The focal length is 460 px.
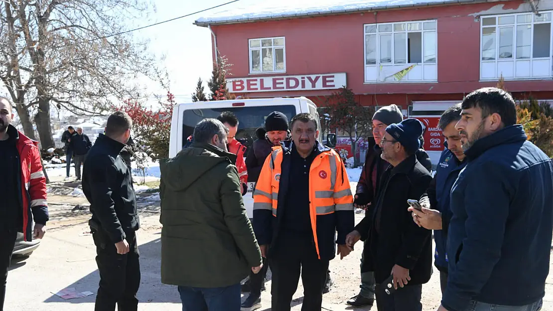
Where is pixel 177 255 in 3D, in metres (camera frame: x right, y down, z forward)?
(-0.68, 0.69, 3.18)

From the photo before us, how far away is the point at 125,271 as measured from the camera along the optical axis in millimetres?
3971

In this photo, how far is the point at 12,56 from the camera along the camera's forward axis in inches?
557

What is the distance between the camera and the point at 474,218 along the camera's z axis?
83.8 inches

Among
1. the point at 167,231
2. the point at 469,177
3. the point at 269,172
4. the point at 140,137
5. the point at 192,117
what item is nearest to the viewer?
the point at 469,177

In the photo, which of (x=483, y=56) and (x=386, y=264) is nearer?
(x=386, y=264)

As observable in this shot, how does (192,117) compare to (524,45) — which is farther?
(524,45)

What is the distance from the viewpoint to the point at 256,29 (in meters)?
22.2

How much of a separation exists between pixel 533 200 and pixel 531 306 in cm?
55

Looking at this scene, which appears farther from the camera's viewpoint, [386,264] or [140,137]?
[140,137]

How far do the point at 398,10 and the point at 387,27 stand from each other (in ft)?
2.68

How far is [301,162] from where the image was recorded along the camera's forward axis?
3764 mm

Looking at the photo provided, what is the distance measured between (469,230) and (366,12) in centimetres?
1998

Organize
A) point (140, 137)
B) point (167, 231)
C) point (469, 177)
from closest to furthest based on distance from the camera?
point (469, 177)
point (167, 231)
point (140, 137)

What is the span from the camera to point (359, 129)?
62.6 feet

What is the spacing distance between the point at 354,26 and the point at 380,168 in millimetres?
17956

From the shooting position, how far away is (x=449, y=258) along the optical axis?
2.33 m

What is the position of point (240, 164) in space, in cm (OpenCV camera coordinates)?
(-40, 11, 520)

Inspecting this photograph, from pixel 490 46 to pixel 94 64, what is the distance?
15894 mm

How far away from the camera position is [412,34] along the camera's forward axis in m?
20.8

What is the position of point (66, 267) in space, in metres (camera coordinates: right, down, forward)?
(-2.91, 1.56, 6.44)

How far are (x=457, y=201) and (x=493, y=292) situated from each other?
0.45m

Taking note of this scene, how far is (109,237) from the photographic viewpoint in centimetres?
382
